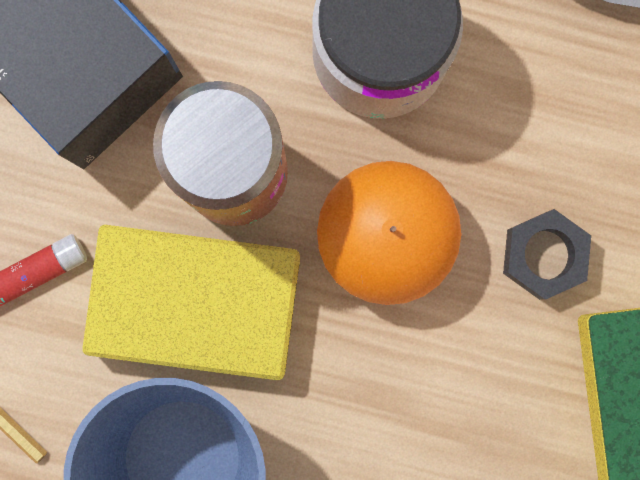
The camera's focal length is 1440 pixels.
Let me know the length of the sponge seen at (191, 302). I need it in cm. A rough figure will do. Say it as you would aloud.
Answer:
Ten centimetres
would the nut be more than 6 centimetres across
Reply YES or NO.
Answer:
NO
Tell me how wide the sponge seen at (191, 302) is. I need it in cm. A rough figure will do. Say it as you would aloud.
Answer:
Six centimetres
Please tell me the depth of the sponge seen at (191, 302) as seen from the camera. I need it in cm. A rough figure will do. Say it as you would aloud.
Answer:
Sixty-nine centimetres
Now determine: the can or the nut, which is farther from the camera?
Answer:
The nut
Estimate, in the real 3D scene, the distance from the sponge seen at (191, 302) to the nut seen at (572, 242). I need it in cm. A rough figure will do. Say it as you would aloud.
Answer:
Nineteen centimetres
